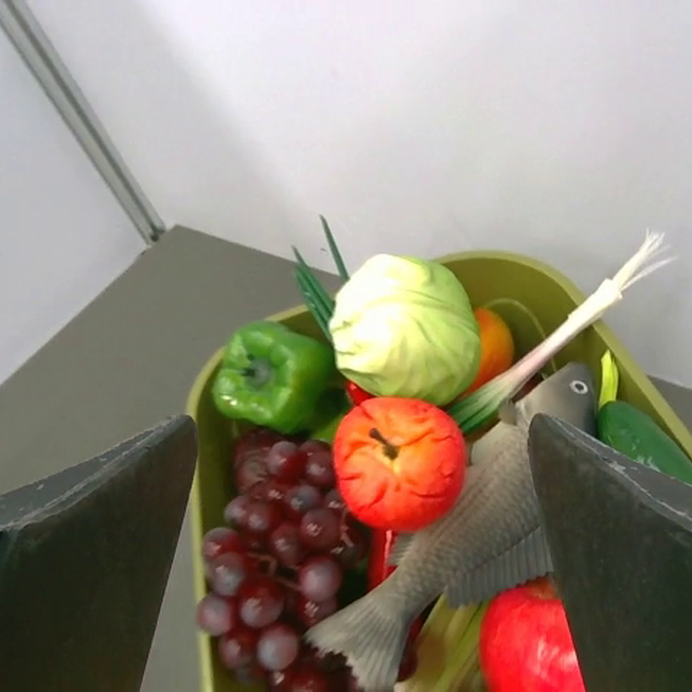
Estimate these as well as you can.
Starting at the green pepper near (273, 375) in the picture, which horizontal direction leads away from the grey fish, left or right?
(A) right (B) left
(B)
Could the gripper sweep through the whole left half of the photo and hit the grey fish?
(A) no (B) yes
(A)
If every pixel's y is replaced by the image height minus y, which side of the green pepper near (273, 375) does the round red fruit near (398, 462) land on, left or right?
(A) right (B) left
(A)
